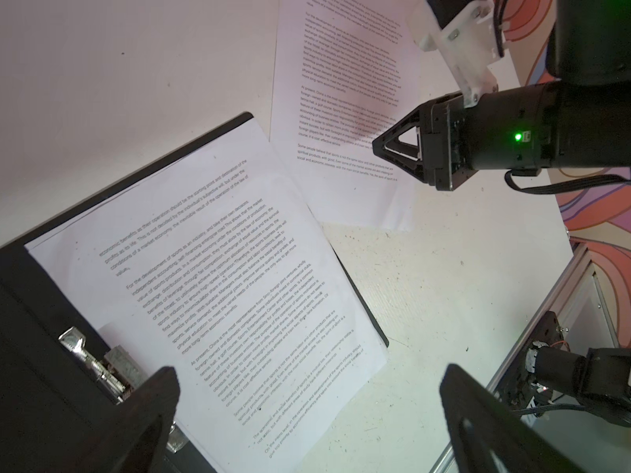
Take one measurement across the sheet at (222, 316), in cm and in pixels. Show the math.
True span ≈ 29.8 cm
Edges: (139, 181), (306, 452)
Apparent span = √((306 − 139)² + (452 − 181)²) = 318 px
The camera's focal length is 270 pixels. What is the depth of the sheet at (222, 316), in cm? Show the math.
Depth = focal length × true span ÷ apparent span = 270 × 29.8 ÷ 318 = 25.3 cm
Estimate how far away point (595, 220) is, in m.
0.55
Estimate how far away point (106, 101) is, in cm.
22.2
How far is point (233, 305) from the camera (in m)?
0.26
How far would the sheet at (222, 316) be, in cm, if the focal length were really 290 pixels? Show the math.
Depth = focal length × true span ÷ apparent span = 290 × 29.8 ÷ 318 = 27.2 cm
